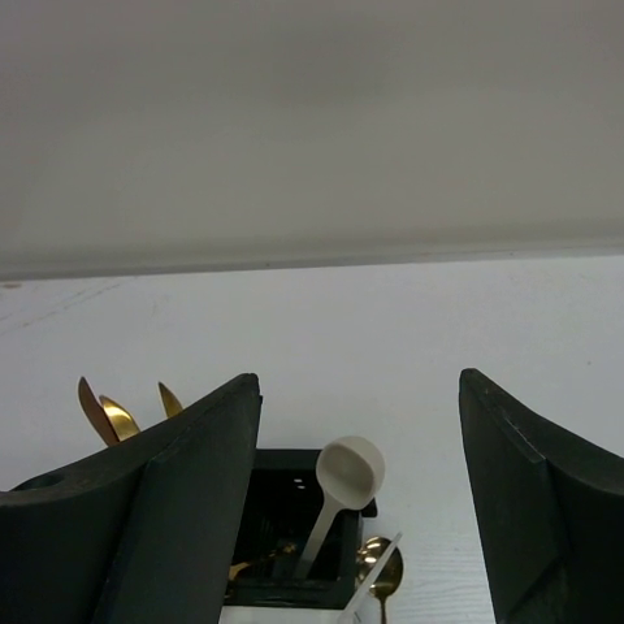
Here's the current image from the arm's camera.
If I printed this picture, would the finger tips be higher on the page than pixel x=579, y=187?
no
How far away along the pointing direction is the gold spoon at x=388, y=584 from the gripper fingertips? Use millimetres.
22
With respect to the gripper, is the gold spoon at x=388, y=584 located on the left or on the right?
right
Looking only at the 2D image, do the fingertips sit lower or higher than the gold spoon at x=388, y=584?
higher
